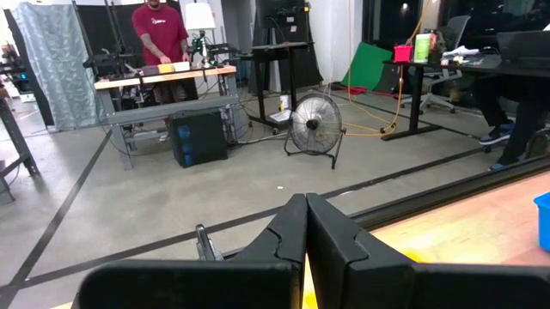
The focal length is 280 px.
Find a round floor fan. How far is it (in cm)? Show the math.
Pixel: (315, 129)
Endpoints: (308, 154), (325, 95)
Size in the image = √((325 − 308)² + (154 − 95)²) = 61 px
Physical size ≈ 51.4 cm
Distance = focal length × physical size ÷ size in the image = 280 × 51.4 ÷ 61 = 235.9 cm
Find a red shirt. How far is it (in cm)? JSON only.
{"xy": [159, 22], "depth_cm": 245.3}
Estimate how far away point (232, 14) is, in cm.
296.3
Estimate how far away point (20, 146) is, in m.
2.423
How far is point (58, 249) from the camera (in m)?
1.648
